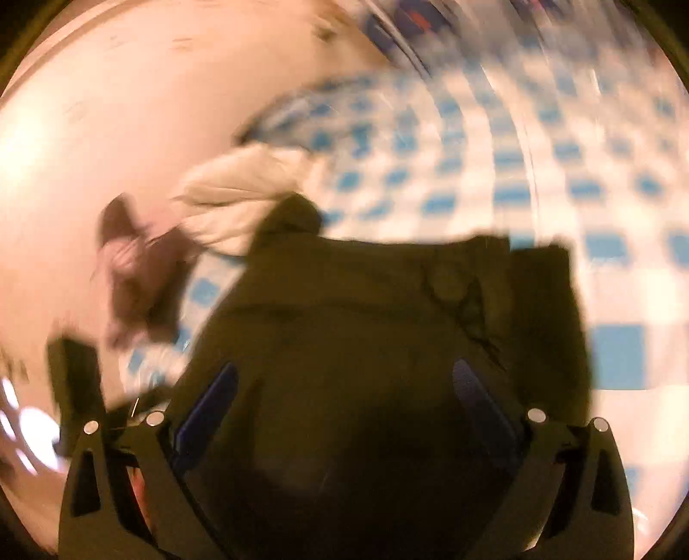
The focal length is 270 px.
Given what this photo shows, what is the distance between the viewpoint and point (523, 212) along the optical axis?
0.254 metres

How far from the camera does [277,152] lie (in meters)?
0.591

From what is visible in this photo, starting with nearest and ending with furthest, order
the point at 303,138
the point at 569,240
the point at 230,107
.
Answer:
the point at 569,240 < the point at 303,138 < the point at 230,107

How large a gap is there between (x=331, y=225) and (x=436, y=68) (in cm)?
73.4

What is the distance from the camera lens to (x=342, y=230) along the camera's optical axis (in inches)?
17.66

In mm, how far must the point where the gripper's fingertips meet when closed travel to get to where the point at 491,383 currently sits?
71

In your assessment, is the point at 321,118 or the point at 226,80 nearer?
the point at 321,118

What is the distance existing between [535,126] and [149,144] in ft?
3.592

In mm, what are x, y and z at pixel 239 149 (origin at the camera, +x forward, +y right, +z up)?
(509, -237, 311)

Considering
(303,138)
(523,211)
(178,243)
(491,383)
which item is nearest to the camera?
(491,383)

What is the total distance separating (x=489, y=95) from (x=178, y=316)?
32.75 inches

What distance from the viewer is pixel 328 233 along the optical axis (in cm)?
46.7

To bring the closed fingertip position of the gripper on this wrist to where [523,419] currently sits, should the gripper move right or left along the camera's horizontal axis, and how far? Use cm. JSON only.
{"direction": "right", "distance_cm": 5.5}

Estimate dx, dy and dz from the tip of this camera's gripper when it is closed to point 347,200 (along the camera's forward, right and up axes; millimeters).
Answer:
(383, 5, 211)

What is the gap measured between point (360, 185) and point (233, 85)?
0.848 metres

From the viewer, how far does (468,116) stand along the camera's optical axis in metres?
0.447

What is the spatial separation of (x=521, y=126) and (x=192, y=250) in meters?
0.748

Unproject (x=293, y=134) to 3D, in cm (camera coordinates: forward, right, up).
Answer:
(64.2, -14.2, 42.5)

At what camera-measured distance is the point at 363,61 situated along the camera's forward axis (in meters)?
0.825

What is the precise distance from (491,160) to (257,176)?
18.74 inches

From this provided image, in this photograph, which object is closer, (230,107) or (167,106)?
(167,106)

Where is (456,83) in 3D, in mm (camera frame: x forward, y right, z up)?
(453, 267, 487)

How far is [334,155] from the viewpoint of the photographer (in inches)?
24.15

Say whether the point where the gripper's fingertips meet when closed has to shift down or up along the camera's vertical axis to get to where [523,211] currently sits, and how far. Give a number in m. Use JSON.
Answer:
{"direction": "up", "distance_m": 0.127}

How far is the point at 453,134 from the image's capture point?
0.452m

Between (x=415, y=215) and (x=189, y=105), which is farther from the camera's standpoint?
(x=189, y=105)

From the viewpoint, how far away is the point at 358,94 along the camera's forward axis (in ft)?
1.958
